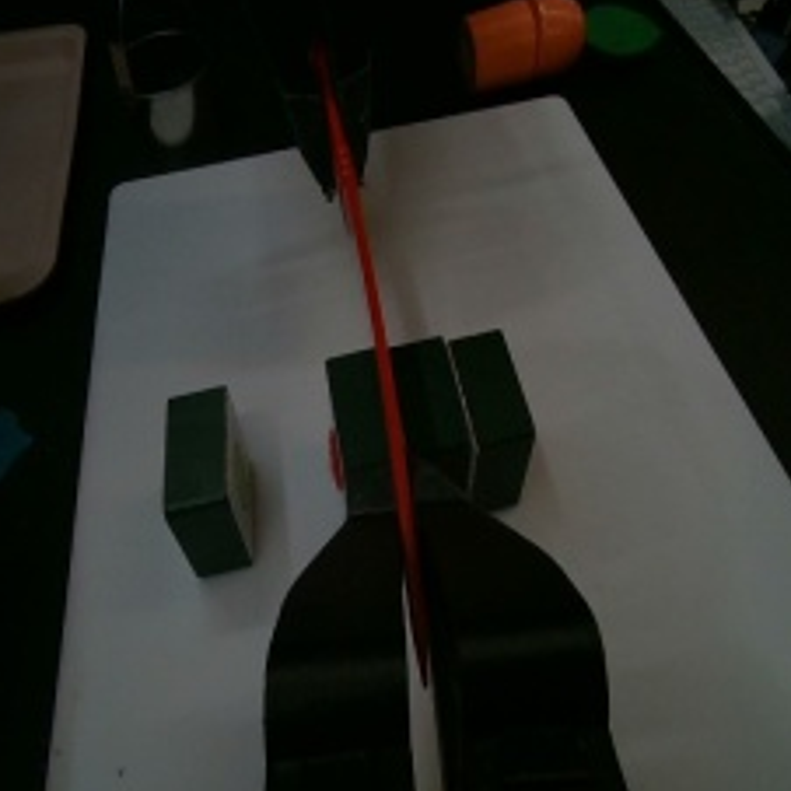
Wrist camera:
Pushed sideways the long way to the frame's border, which border does the orange toy hit, left or right?
Left
When adding a border on one side to centre the orange toy, which side is left without a border, left or right?
Left
